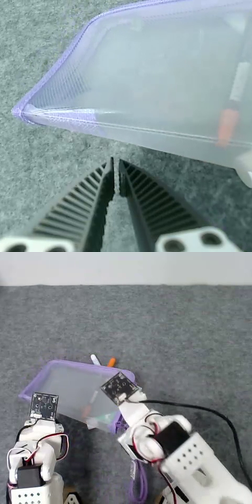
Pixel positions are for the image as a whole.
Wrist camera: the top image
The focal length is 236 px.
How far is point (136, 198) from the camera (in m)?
0.099
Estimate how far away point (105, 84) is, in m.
0.195
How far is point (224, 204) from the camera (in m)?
0.149
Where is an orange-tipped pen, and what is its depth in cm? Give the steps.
Location: (227, 123)
Endpoints: (222, 145), (231, 109)
Size in the image = √((231 - 222)² + (145 - 109)²) = 37 px
Physical size ≈ 2.6 cm
Distance = focal length × physical size / size in the image = 236 × 2.6 / 37 = 16.6 cm
